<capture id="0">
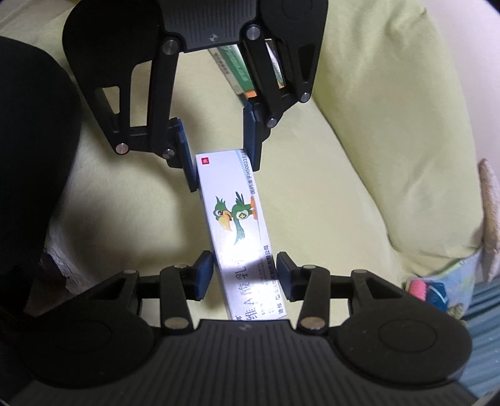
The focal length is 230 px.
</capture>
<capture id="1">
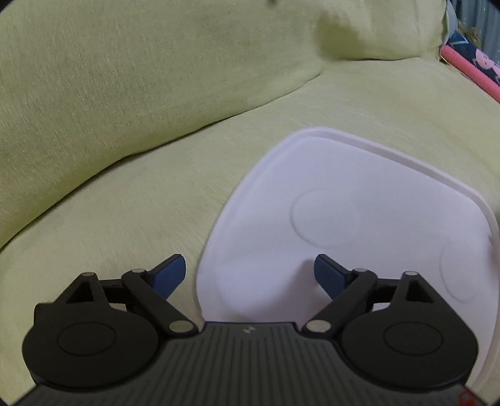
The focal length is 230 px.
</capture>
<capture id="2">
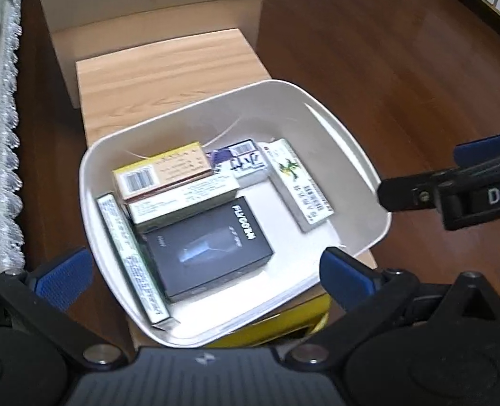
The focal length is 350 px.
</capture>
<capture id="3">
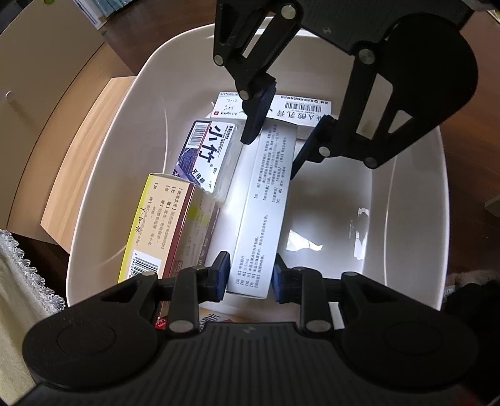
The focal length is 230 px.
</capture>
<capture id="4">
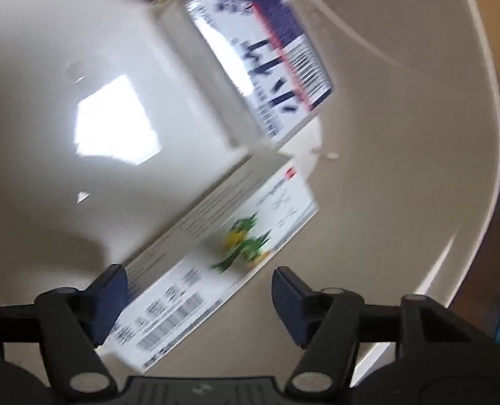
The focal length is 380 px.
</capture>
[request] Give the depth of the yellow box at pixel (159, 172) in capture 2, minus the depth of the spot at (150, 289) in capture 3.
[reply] 11.4 in
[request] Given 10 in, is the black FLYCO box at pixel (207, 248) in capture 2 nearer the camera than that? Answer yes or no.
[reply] No
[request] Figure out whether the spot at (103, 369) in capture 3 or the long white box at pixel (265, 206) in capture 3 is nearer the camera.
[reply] The spot at (103, 369) in capture 3
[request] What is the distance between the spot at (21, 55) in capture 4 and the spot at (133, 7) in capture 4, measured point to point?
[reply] Roughly 2.0 in
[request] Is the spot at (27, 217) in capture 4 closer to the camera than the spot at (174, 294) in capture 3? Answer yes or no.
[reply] No
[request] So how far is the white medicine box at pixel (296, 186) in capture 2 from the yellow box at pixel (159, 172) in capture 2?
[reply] Roughly 7.2 in
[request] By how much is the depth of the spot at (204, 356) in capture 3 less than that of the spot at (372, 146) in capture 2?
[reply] 32.0 in
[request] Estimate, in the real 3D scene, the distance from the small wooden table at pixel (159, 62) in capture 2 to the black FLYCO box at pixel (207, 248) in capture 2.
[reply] Roughly 15.4 in
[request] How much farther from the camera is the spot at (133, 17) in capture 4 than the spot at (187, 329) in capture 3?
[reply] 3.2 in
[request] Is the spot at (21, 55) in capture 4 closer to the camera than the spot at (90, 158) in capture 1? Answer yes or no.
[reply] Yes
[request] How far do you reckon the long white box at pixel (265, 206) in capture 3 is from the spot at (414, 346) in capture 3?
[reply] Roughly 4.4 in
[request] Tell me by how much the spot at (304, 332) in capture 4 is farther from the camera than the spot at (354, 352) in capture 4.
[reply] Roughly 1.1 in
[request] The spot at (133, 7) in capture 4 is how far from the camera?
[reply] Roughly 5.5 in
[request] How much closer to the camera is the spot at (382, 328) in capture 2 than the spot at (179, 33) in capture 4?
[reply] 2.8 in
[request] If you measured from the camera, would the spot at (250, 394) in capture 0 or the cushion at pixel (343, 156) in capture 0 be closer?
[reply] The spot at (250, 394) in capture 0
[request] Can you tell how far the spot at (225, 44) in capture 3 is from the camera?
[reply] Roughly 4.1 in
